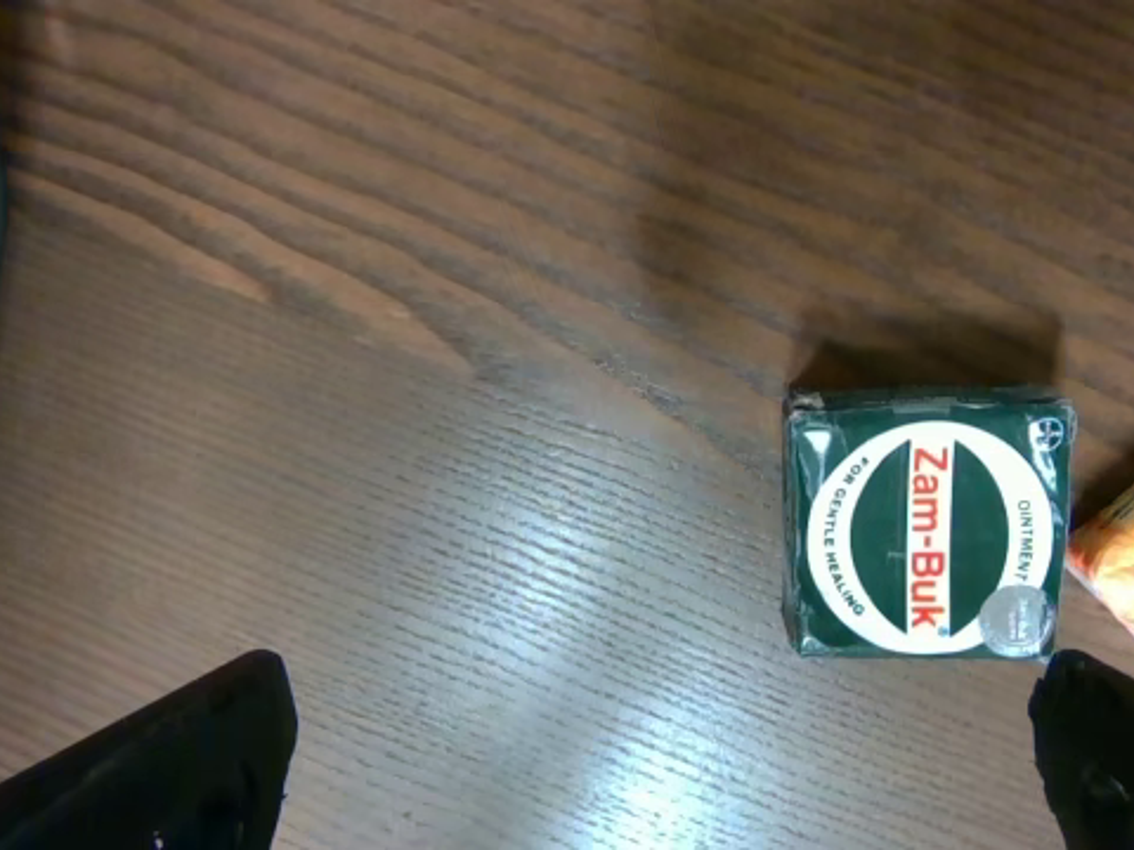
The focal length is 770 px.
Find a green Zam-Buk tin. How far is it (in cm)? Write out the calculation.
Location: (924, 468)
Endpoints: (787, 522), (1066, 522)
Span in pixels = 1066 - 787 = 279 px
Actual span ≈ 6.2 cm
Depth = focal length × actual span / span in pixels = 770 × 6.2 / 279 = 17.1 cm
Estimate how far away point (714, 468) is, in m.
0.204
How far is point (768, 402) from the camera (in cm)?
19.9
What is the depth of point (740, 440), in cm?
20.1
